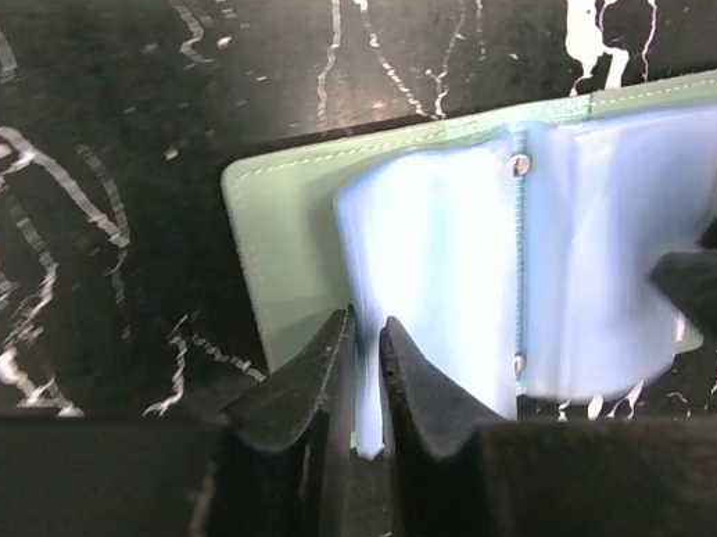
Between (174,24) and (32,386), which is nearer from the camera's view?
(174,24)

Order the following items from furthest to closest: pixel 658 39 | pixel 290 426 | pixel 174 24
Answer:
pixel 658 39 > pixel 174 24 > pixel 290 426

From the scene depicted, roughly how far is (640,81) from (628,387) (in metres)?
0.107

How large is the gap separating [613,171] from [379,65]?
0.074 m

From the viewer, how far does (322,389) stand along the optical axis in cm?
9.6

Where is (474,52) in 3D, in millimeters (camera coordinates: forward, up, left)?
(138, 56, -30)

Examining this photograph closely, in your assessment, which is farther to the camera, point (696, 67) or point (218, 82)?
point (696, 67)

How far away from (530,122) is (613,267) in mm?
55

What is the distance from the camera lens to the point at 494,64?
141mm

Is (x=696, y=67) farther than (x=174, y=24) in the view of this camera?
Yes

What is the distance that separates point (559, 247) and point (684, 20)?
0.073m

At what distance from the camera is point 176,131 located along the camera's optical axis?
13.0cm

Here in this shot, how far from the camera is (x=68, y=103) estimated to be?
12.2 centimetres

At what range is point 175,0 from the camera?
11.8 centimetres

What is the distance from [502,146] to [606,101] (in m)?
0.035

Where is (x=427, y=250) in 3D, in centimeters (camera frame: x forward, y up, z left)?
(15.0, 0.5, -1.9)

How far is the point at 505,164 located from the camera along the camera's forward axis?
0.147 metres

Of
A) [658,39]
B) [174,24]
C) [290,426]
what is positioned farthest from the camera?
[658,39]

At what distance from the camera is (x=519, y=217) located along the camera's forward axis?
0.160 m

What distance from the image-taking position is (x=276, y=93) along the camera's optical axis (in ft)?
0.431

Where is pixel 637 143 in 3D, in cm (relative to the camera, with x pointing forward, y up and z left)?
(15.0, 3.5, -7.9)

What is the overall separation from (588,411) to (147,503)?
209 millimetres

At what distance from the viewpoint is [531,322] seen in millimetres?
177
